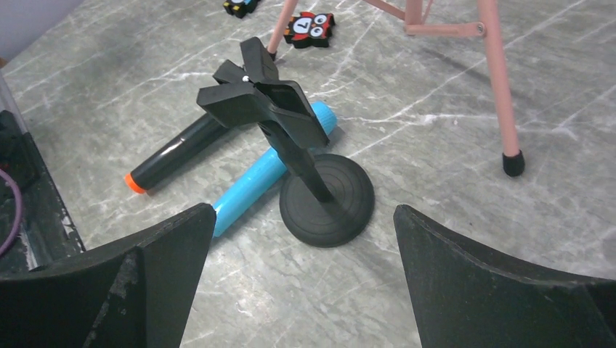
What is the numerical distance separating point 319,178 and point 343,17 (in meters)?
0.300

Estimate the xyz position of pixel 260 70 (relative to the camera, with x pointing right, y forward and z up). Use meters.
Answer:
(-0.028, 0.167, 0.054)

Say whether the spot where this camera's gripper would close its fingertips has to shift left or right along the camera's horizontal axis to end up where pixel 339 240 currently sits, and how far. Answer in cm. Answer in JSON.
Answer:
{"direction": "right", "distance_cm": 3.3}

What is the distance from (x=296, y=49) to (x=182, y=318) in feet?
1.403

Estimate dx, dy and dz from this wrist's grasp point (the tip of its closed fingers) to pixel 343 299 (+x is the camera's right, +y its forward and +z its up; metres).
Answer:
(0.037, 0.175, -0.112)

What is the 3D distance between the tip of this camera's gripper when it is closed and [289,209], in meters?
0.213

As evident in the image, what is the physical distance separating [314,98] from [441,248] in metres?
0.359

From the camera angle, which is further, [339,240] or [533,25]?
[533,25]

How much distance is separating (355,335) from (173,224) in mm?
259

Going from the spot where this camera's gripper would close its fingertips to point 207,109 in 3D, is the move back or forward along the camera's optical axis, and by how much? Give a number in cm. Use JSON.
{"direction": "forward", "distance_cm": 2.5}

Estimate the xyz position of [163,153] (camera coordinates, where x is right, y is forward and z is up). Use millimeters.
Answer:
(-199, 415, 25)

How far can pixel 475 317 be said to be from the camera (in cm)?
7.5

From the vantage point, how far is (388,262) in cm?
32.7

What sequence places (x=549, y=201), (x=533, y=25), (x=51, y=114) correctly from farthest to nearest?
(x=51, y=114) > (x=533, y=25) > (x=549, y=201)

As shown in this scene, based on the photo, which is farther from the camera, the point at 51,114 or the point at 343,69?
the point at 51,114

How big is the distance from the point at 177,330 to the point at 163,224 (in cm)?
3.9

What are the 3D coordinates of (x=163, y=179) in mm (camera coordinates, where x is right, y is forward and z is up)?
(-209, 438, -10)

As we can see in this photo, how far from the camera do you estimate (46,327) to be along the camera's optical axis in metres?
0.060

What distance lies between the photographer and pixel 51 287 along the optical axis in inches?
2.37

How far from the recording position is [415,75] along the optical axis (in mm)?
405

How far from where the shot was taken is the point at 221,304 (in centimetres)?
35.2

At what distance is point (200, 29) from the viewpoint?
0.544m

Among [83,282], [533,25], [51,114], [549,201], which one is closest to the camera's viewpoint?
[83,282]

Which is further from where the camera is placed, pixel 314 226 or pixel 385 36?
pixel 385 36

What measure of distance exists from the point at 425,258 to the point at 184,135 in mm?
381

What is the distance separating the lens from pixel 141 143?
0.476 metres

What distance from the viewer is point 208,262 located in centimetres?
37.5
